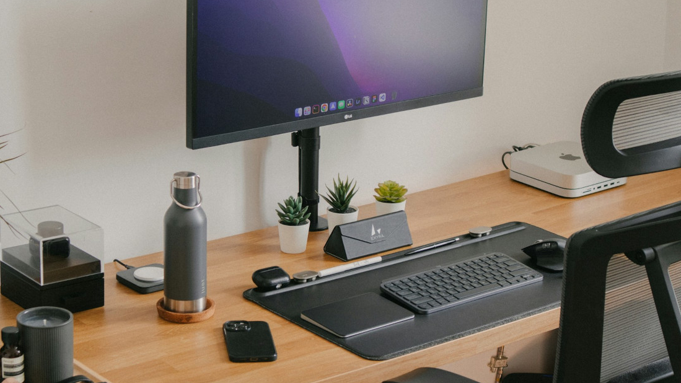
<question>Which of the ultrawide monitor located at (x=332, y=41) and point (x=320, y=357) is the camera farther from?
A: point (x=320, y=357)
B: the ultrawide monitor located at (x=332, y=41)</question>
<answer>B</answer>
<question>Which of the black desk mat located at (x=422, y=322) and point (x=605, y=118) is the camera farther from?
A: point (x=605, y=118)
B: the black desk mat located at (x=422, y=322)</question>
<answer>B</answer>
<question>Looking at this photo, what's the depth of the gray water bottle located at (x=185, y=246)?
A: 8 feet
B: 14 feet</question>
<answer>A</answer>
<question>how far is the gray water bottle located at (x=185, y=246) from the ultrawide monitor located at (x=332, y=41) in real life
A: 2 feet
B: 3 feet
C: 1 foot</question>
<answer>A</answer>
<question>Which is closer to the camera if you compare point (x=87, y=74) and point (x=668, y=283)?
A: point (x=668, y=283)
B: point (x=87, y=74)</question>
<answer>A</answer>
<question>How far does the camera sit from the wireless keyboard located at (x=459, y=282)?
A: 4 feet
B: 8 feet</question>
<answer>B</answer>
